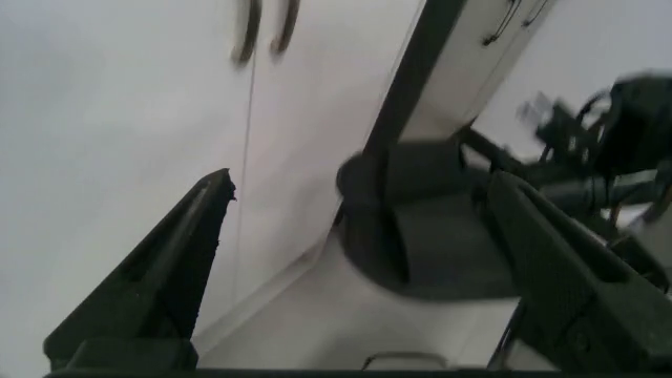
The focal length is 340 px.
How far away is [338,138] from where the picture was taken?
0.345m

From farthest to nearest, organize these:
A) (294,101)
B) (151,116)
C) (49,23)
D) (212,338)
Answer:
(212,338) → (294,101) → (151,116) → (49,23)

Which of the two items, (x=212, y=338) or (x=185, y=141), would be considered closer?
(x=185, y=141)

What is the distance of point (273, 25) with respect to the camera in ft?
0.682

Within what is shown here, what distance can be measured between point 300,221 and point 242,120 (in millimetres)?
159

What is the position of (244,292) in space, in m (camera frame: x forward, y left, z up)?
(0.337, 0.087, -0.097)

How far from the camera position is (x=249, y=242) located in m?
0.295

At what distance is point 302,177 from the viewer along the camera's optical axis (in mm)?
320

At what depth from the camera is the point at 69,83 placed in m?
0.133

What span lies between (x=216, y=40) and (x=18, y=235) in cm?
12.7

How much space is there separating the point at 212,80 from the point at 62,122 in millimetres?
74

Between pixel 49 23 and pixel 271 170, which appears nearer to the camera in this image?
pixel 49 23

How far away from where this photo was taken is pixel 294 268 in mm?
407

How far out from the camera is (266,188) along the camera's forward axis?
27.9cm

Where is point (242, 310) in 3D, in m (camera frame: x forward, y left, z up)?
(0.353, 0.093, -0.120)

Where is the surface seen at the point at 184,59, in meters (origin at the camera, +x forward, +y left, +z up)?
(0.169, 0.073, 0.067)

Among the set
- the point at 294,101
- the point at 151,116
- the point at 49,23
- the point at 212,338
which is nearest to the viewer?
the point at 49,23

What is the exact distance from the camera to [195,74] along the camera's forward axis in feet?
0.581

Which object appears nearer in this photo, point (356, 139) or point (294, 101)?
point (294, 101)

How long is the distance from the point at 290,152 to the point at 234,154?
0.209ft

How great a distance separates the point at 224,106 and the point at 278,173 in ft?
0.298

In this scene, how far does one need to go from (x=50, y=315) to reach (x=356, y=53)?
282mm

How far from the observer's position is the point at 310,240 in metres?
0.404
